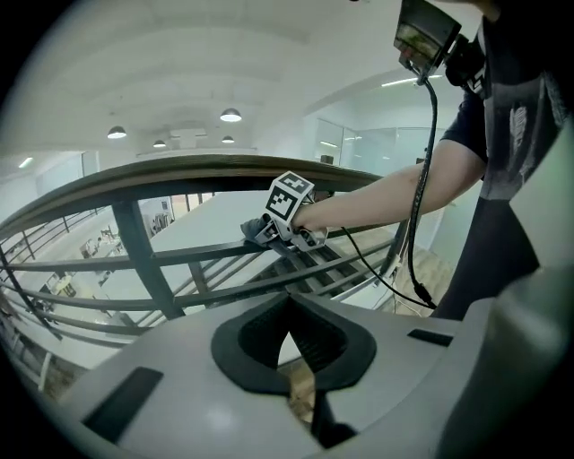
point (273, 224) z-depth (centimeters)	29.8
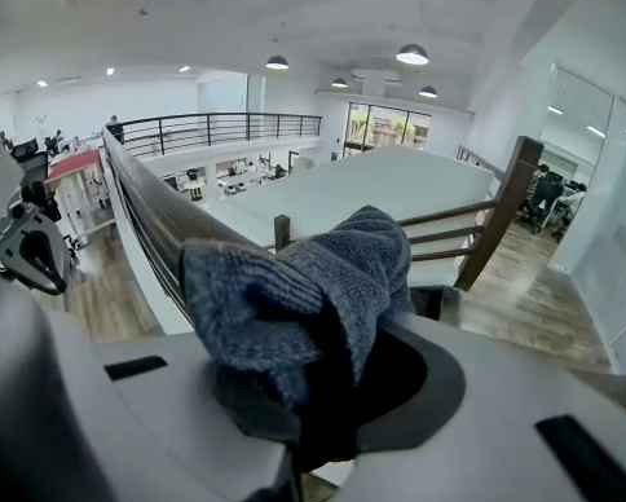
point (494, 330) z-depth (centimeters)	106.7
